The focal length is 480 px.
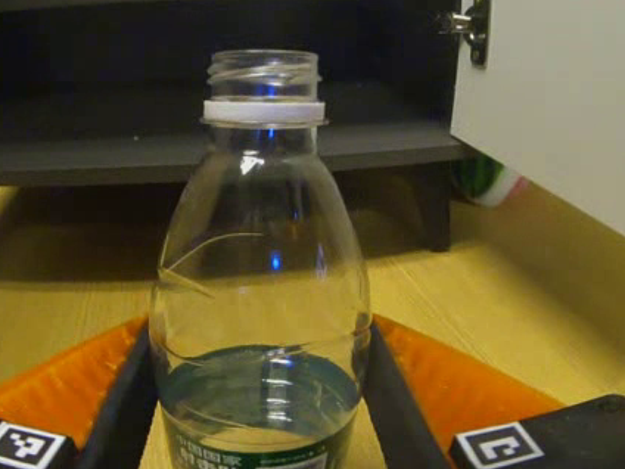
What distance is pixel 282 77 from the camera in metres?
0.098

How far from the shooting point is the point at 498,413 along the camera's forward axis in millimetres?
94

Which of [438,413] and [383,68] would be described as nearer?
[438,413]

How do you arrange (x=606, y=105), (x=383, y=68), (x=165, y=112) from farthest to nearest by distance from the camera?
(x=383, y=68)
(x=165, y=112)
(x=606, y=105)

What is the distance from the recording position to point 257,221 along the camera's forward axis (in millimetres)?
101

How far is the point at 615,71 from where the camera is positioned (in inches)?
8.09

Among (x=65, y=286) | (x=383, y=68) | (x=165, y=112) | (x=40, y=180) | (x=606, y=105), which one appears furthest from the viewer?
(x=383, y=68)

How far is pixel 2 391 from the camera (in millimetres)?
89

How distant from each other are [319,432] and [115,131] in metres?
0.334

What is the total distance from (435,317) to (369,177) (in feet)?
0.881

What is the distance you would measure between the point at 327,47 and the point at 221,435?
549 mm

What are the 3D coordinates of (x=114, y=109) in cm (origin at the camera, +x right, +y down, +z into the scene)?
(-19.2, -13.1, 41.1)

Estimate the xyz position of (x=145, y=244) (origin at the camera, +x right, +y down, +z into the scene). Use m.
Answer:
(-0.157, 0.015, 0.430)

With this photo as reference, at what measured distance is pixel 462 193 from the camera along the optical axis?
1.745 ft

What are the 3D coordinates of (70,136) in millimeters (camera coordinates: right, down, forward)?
(-201, -85, 346)

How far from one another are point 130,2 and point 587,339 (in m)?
0.607

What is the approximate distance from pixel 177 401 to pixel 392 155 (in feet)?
0.934

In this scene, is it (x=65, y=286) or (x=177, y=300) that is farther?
(x=65, y=286)

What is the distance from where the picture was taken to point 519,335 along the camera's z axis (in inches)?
13.65

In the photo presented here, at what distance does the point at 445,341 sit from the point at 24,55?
1.832ft

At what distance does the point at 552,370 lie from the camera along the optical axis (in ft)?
1.020

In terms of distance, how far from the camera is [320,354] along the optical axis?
0.356ft

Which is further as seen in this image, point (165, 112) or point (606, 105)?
point (165, 112)
